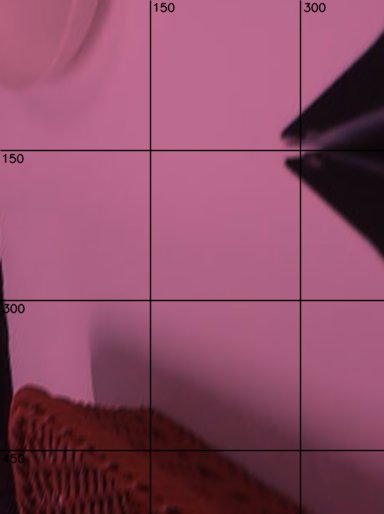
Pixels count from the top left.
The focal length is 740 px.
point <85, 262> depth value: 46 centimeters.
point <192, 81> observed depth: 33 centimeters.
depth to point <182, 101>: 34 centimeters.
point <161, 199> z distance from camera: 37 centimeters.
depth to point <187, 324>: 38 centimeters.
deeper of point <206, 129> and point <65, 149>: Point <65, 149>.
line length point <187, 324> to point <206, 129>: 10 centimeters.
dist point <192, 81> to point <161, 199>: 7 centimeters.
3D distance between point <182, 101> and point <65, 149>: 13 centimeters.
